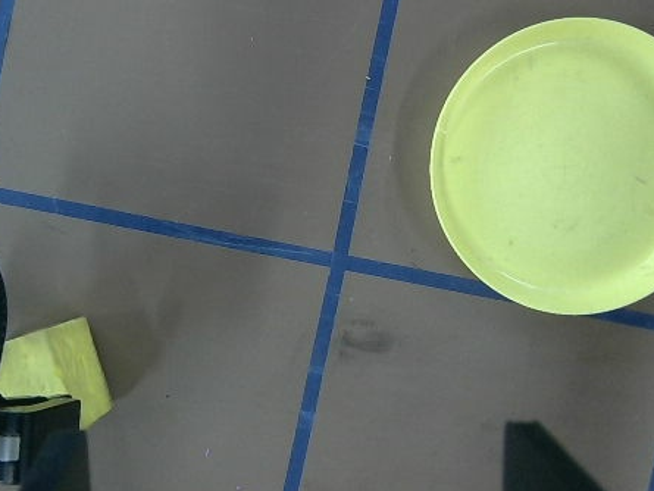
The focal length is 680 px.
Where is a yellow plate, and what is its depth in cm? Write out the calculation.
Pixel: (568, 165)
Edge pixels: (568, 19), (568, 313)
Span in the image = 313 - 19 = 294 px
Actual span ~ 18.5 cm
Depth = focal length * actual span / span in the image = 680 * 18.5 / 294 = 42.8 cm
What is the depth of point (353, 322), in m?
0.445
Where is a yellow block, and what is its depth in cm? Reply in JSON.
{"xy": [52, 360], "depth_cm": 38.4}
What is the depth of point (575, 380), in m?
0.446
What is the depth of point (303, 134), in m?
0.439
